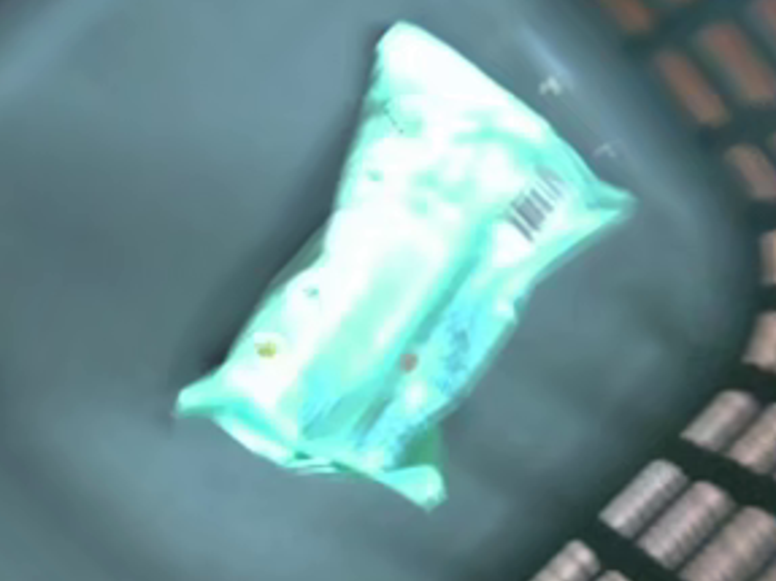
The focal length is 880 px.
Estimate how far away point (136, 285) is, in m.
0.267
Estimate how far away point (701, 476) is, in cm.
25.7
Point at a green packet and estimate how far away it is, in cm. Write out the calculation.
Position in the image: (469, 201)
Edges: (308, 472), (520, 101)
Size in pixels = √((520 - 308)² + (472 - 101)²) = 427 px
Real size ≈ 12.4 cm
Distance from the camera = focal length × real size / size in pixels = 880 × 12.4 / 427 = 25.6 cm
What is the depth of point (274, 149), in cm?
26.5
